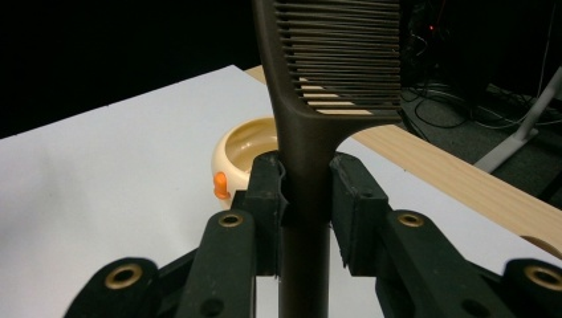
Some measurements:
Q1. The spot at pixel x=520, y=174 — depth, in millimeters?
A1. 1246 millimeters

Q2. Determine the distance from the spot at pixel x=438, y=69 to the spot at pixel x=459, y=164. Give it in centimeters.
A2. 167.3 centimeters

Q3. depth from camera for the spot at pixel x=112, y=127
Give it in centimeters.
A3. 43.4 centimeters

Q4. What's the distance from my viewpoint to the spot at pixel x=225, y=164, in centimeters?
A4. 22.0 centimeters

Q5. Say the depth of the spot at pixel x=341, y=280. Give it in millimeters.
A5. 249 millimeters

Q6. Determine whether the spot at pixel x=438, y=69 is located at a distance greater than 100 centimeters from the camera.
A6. yes

